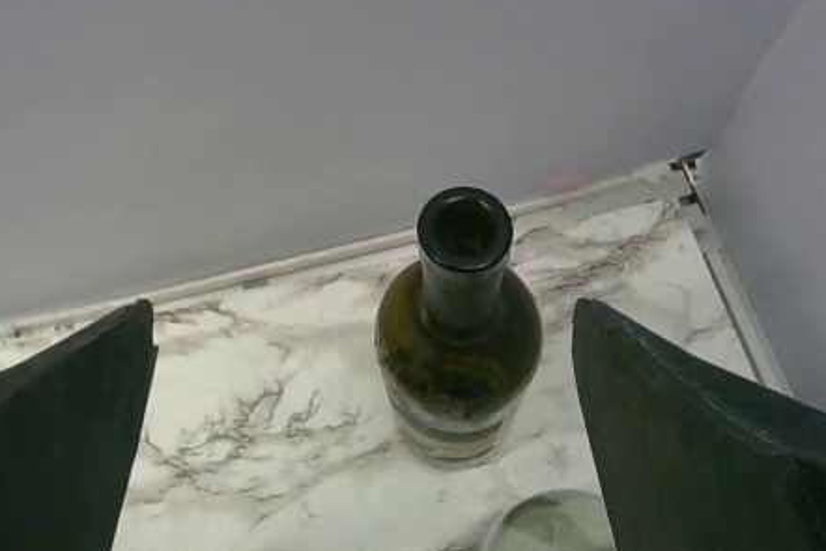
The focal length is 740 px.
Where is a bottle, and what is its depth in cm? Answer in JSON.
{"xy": [460, 322], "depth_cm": 26.2}
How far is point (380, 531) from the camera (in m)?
0.460
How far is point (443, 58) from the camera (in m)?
0.393
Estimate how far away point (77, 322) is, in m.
0.544
